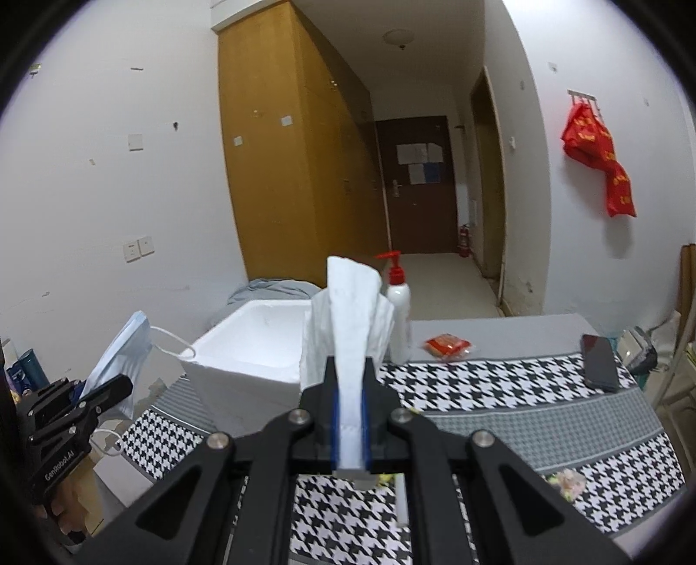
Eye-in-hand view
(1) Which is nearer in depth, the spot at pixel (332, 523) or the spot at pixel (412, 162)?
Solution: the spot at pixel (332, 523)
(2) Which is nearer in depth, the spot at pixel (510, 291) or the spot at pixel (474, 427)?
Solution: the spot at pixel (474, 427)
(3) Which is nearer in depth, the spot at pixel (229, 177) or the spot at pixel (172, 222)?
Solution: the spot at pixel (172, 222)
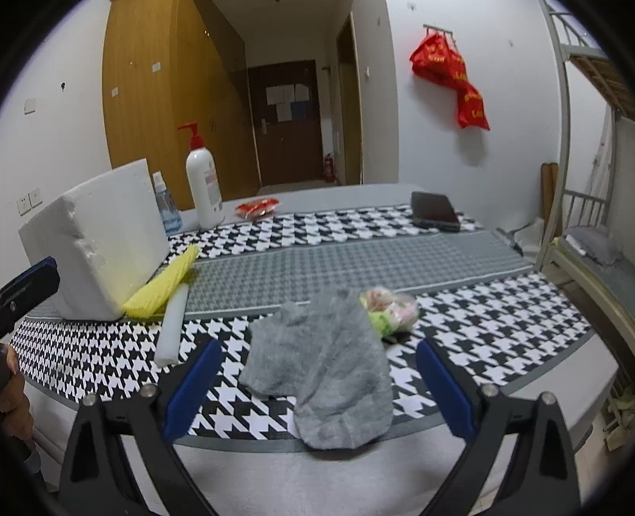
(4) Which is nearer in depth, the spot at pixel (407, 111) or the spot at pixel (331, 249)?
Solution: the spot at pixel (331, 249)
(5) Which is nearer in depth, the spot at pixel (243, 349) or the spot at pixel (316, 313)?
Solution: the spot at pixel (316, 313)
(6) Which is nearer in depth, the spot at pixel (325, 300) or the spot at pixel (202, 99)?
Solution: the spot at pixel (325, 300)
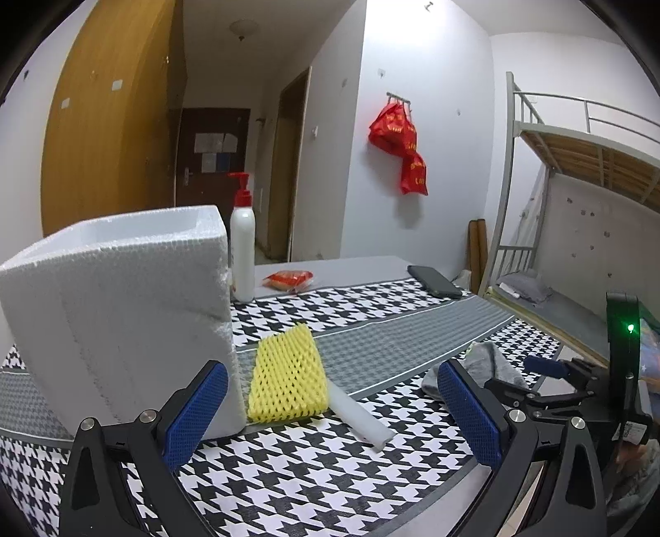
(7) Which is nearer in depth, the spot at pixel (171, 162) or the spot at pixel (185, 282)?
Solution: the spot at pixel (185, 282)
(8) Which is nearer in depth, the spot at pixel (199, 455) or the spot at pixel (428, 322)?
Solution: the spot at pixel (199, 455)
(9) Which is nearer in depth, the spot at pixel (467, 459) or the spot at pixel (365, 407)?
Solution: the spot at pixel (467, 459)
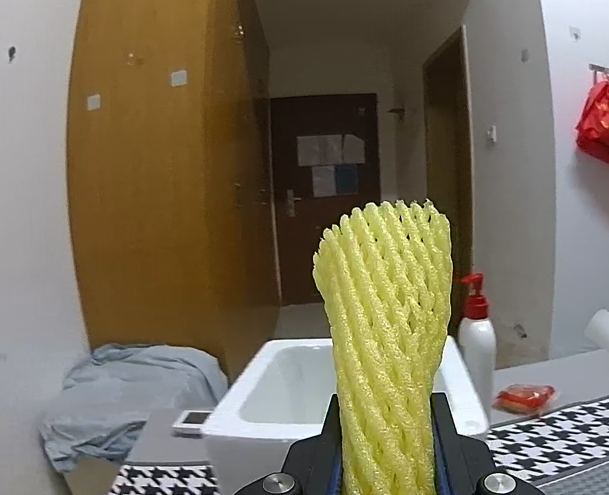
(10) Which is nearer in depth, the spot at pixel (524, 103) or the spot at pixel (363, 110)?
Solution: the spot at pixel (524, 103)
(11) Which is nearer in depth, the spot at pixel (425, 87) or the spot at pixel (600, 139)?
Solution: the spot at pixel (600, 139)
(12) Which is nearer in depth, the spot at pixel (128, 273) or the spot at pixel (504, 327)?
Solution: the spot at pixel (128, 273)
